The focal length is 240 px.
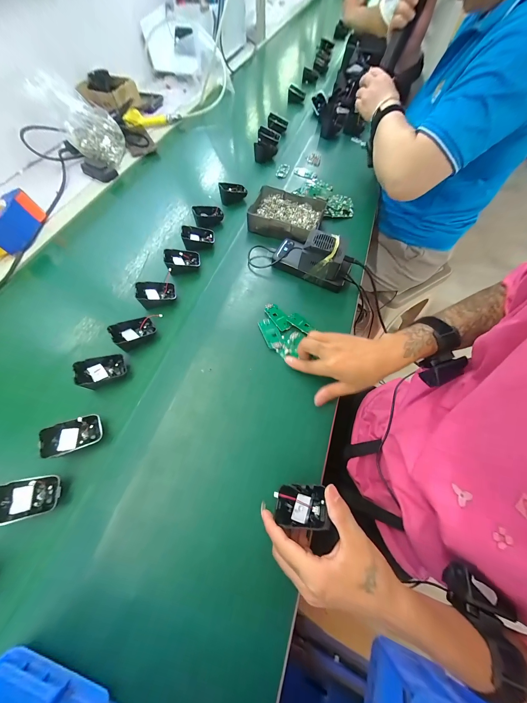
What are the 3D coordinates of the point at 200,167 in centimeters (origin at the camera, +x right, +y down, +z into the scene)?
(-25.1, -73.3, 94.3)

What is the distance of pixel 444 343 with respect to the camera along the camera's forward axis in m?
0.341

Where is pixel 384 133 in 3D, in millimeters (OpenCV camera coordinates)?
(245, -443, 481)

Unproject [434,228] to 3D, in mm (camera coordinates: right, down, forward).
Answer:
(451, -323, 625)

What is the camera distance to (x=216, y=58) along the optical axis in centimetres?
85.1

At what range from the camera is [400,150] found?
1.525 feet

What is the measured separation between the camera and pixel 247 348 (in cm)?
52.9

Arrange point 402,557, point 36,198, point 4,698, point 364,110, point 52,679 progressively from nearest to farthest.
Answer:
point 4,698 < point 52,679 < point 402,557 < point 364,110 < point 36,198

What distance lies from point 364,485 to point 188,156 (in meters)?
1.201

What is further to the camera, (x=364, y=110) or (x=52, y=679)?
(x=364, y=110)

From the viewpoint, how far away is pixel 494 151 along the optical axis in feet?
1.498

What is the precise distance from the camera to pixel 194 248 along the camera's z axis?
519 mm

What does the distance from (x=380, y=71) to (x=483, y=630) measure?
3.080 ft

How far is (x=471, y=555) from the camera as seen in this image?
27.1 cm

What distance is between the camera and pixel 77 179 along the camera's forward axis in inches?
25.32

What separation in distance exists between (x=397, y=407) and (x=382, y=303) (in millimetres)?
497

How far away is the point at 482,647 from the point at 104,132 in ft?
3.888

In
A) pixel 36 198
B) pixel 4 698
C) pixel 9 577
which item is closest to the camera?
pixel 4 698

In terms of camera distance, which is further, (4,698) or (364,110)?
(364,110)

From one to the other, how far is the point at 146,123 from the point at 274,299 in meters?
0.815

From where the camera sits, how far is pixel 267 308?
1.481ft

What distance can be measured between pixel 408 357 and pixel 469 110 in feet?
1.490

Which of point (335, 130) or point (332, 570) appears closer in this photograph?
point (332, 570)
